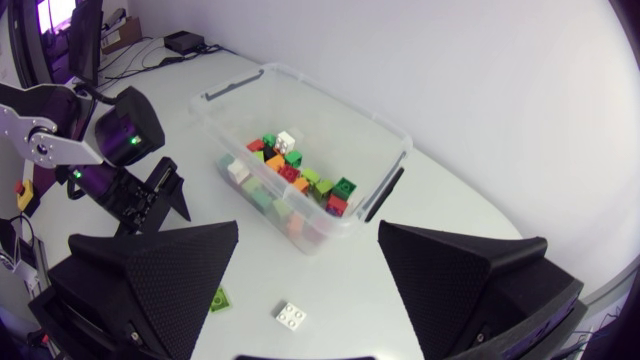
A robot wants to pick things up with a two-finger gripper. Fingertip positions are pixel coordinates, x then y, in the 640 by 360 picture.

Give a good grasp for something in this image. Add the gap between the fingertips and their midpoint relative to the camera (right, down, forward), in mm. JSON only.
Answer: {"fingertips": [[275, 306], [305, 327]], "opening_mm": 53, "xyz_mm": [-29, 213, 275]}

